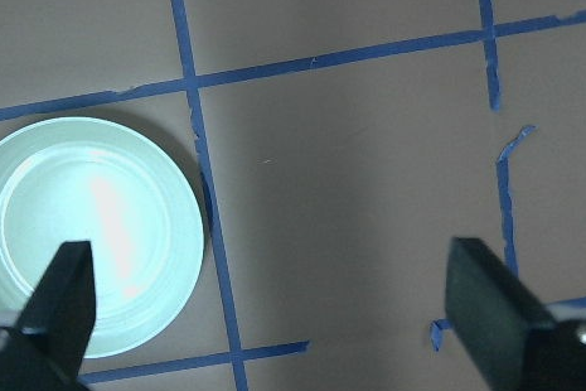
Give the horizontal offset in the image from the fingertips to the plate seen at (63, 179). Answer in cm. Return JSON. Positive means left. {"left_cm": 15.1}
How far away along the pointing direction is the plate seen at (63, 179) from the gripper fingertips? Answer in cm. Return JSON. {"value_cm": 30.7}
